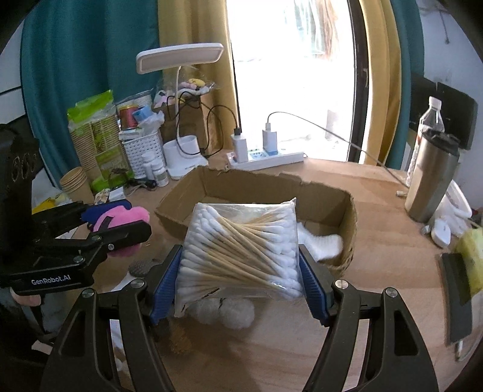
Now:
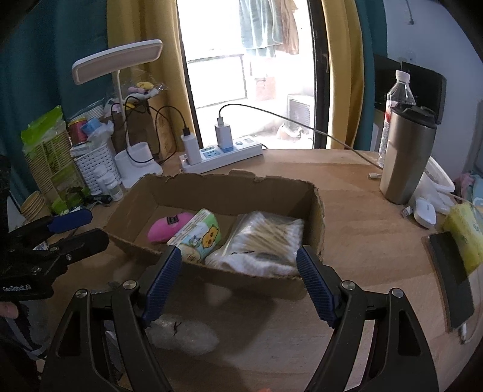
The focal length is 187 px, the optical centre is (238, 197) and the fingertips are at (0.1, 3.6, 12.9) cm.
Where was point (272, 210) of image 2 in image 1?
[311, 211]
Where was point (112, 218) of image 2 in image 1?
[165, 200]
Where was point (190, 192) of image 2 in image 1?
[240, 187]
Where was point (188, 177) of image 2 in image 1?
[240, 173]
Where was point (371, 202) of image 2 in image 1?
[395, 217]
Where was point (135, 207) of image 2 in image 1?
[186, 194]
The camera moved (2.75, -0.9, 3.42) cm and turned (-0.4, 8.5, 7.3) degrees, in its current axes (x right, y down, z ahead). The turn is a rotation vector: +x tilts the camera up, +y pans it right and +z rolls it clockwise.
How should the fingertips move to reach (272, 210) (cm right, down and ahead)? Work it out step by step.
Same point in image 1: (311, 211)
Lens distortion: too large to triangulate
Depth by eye ≈ 25.2 cm
Right of the camera = (x - centre x) · depth / focal length = (272 - 238) · 25.2 / 187 = 4.6 cm
Down from the camera = (y - centre y) · depth / focal length = (210 - 197) · 25.2 / 187 = 1.8 cm
Offset = (right, down, depth) - fingertips = (4.6, 1.8, 25.2) - (0.1, 3.6, 12.9) = (4.5, -1.8, 12.3) cm
Would the fingertips close on that exact spot? no
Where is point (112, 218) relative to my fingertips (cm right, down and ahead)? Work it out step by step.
Same point in image 1: (165, 200)
Lens distortion: too large to triangulate
Depth by eye ≈ 21.8 cm
Right of the camera ≈ -17.7 cm
Down from the camera ≈ 3.0 cm
Offset = (right, down, depth) - fingertips = (-17.7, 3.0, 21.8) - (0.1, 3.6, 12.9) = (-17.8, -0.6, 8.9) cm
Would the fingertips close on that exact spot? no
